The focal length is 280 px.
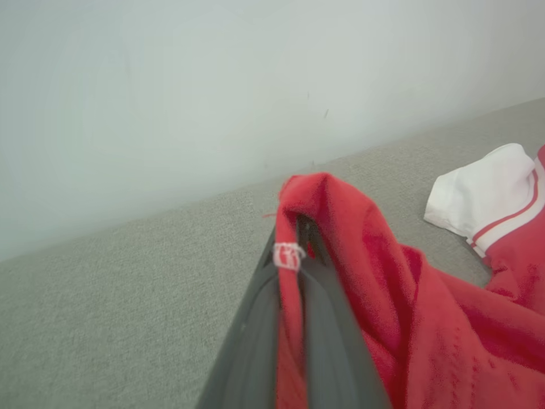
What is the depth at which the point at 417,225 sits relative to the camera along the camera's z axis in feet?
0.837

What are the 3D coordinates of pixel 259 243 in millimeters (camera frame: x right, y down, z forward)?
(-12, 36, 250)

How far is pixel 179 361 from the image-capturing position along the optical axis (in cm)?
17.2

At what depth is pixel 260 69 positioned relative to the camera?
0.409m

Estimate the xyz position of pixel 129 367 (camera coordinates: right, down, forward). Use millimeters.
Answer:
(-92, 105, 174)

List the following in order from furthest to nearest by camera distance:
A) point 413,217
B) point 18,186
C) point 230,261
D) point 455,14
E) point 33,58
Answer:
point 455,14, point 18,186, point 33,58, point 413,217, point 230,261

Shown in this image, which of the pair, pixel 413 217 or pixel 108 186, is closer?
pixel 413 217

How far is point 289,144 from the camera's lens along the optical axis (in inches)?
19.38

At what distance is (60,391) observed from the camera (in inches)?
6.59

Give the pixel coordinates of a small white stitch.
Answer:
(288, 255)

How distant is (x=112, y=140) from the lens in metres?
0.394

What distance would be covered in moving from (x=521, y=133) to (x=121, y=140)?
59.8 centimetres

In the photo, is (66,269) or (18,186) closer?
(66,269)

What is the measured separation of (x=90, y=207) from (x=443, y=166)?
0.509 metres

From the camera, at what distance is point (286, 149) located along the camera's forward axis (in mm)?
496

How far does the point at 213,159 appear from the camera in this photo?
0.461m

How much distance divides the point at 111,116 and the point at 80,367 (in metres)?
0.313

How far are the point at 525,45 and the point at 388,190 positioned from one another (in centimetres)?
56.4
